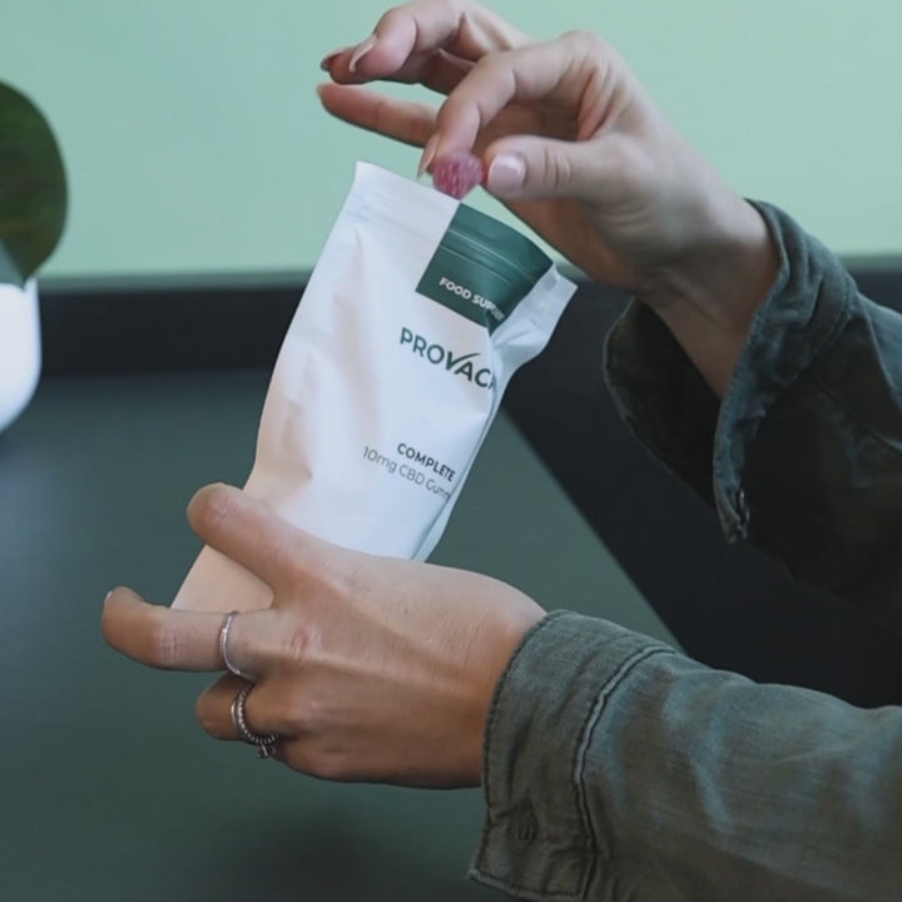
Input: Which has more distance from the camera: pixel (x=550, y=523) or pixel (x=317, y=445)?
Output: Pixel (x=550, y=523).
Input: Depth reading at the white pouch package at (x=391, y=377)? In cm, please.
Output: 71.5 cm.
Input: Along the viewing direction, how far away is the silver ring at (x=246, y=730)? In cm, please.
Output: 71.0 cm.
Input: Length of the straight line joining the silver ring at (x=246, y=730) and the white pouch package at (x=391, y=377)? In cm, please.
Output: 13.0 cm.
